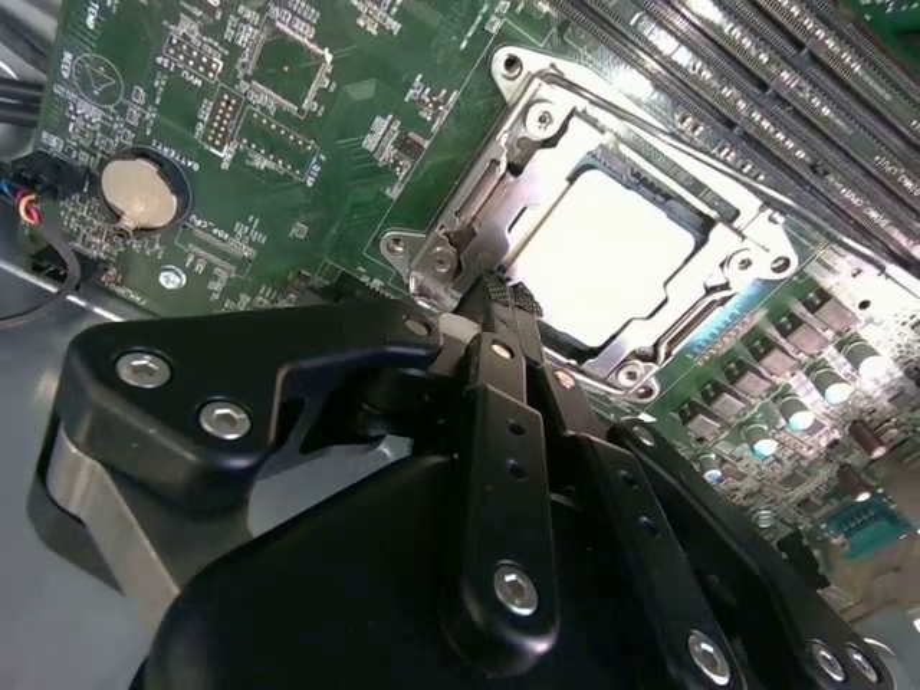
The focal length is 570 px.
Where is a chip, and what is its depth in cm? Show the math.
Position in the image: (611, 260)
Endpoints: (553, 326), (648, 201)
Size in the image = sqrt((648 - 553)^2 + (326 - 201)^2) = 157 px
True size ≈ 4.3 cm
Depth = focal length * true size / size in the image = 570 * 4.3 / 157 = 15.6 cm
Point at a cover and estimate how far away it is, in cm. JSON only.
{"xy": [748, 260], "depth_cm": 15.6}
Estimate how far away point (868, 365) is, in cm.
16.9
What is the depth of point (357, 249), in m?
0.164
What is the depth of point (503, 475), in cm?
8.0
